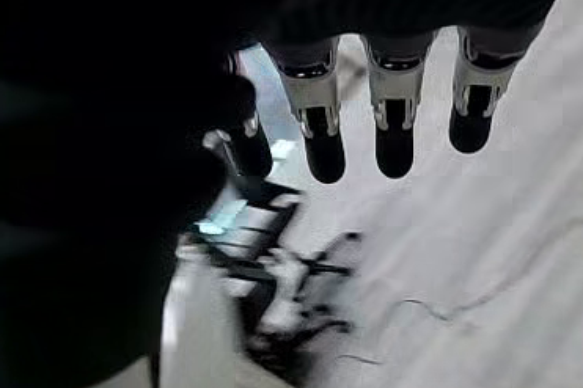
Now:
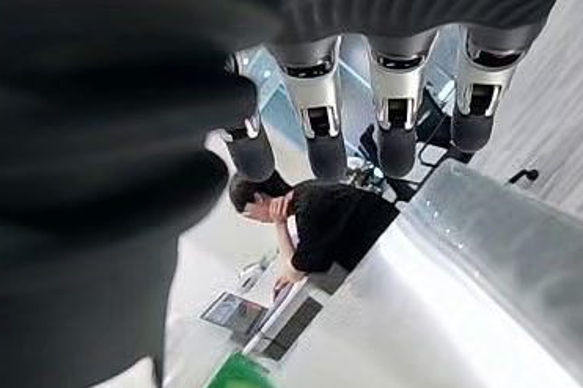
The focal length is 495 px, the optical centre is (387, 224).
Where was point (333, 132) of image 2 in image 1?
on the gripper
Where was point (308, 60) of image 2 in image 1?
on the gripper
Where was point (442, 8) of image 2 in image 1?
on the gripper
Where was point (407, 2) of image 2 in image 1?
on the gripper
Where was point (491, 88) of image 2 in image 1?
on the gripper
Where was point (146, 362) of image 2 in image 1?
on the gripper
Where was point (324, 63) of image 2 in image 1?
on the gripper
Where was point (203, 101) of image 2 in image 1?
on the gripper
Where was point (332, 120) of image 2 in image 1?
on the gripper
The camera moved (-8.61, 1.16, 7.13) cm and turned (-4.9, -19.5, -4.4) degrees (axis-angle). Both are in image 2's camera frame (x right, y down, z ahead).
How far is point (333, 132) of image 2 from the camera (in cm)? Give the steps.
Same point in image 1: it moves with the camera, so can't triangulate
Depth: about 18.7 cm
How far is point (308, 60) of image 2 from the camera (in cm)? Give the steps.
Same point in image 1: it moves with the camera, so can't triangulate
Depth: about 15.1 cm
